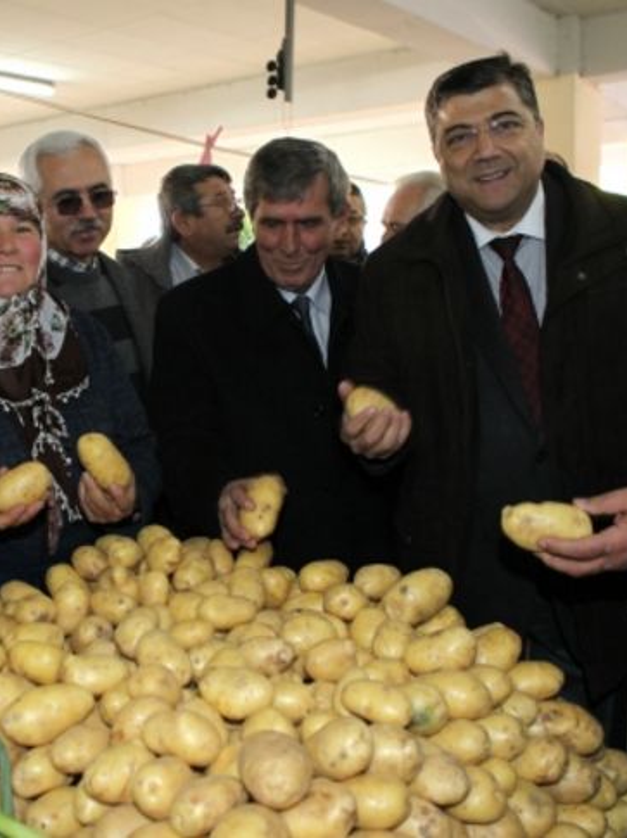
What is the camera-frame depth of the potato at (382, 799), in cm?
111.5
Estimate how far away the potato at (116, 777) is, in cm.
116.1
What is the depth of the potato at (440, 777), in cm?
117.3
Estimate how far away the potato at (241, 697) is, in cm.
128.1
